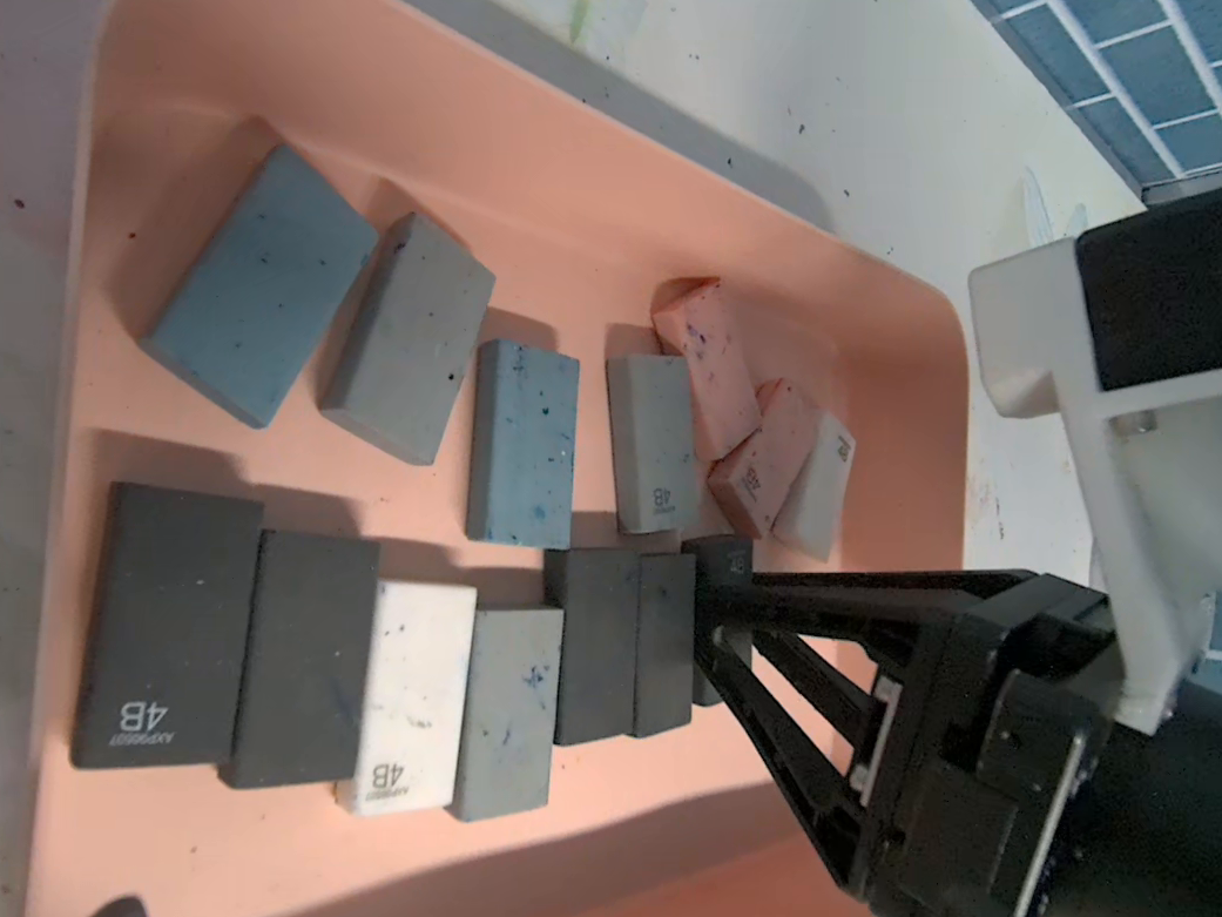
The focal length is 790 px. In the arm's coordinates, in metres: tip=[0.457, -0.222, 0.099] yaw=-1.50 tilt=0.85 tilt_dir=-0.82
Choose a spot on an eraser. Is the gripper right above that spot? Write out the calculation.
Eraser: pixel (722, 555)
Going straight down, the gripper lands at: (293, 754)
Offset right in the picture ~ 0.125 m
Offset up in the picture ~ 0.026 m
Picture right, in the arm's axes = (cos(yaw), sin(yaw)) = (cos(-1.50), sin(-1.50)) = (0.071, -0.997)
Picture up, in the arm's axes = (-sin(yaw), cos(yaw)) = (0.997, 0.071)
Move = offset right * picture right + offset up * picture up = 0.125 * (0.071, -0.997) + 0.026 * (0.997, 0.071) = (0.035, -0.123) m
Target = tip + move = (0.457, -0.222) + (0.035, -0.123) = (0.492, -0.345) m
Length of the move = sqrt(0.035**2 + (-0.123)**2) = 0.128 m
Lined up (within 0.02 m)? 0.128 >= 0.02, so no
